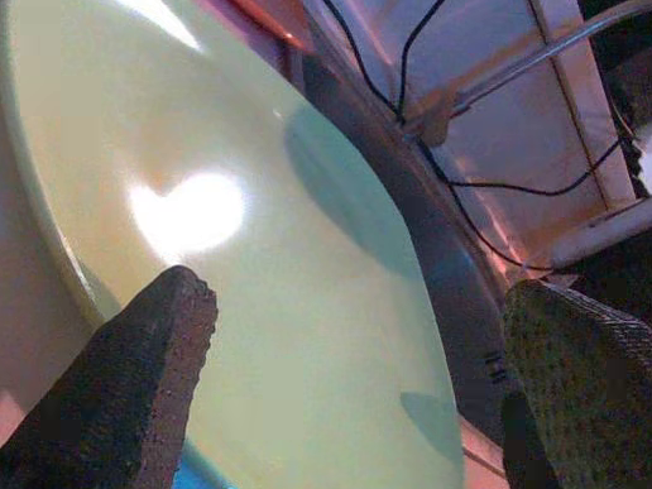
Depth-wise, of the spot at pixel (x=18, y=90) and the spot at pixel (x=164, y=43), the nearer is the spot at pixel (x=18, y=90).
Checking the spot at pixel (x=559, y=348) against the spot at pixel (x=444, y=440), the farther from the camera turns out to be the spot at pixel (x=444, y=440).
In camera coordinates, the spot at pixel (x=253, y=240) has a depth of 190 mm.
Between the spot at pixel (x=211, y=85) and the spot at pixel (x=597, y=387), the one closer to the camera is the spot at pixel (x=597, y=387).
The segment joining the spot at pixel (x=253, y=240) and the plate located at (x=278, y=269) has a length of 15 mm.
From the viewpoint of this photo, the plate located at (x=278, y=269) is 195 mm away.
